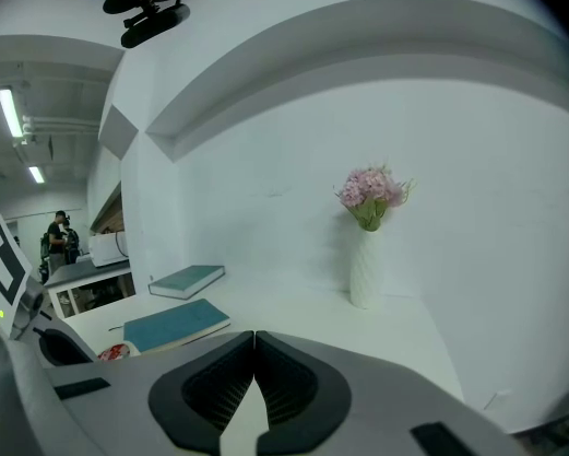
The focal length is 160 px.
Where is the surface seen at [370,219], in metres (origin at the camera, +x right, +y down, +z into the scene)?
(0.171, -0.020, 0.317)

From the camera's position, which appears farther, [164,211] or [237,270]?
[164,211]

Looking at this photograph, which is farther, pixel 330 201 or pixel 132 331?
pixel 330 201

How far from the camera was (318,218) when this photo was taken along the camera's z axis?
0.456m

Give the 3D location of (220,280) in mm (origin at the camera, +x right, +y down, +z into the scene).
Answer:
(-231, 187, 543)

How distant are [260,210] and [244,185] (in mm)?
109

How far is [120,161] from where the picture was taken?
70.9 centimetres

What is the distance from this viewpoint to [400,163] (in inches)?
14.15

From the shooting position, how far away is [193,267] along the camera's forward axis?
60.5 centimetres

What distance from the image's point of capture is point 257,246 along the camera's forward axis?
54.4 centimetres

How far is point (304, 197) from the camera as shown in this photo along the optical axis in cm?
46.9

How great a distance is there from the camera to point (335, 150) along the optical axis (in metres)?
0.422

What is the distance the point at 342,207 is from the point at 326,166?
115mm

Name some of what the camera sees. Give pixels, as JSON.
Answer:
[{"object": "tape", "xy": [116, 351]}]

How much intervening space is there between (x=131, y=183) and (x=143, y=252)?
1.174 feet

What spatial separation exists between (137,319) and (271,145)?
59.4 cm

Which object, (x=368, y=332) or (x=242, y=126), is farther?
(x=242, y=126)

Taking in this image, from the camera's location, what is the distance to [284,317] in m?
0.314
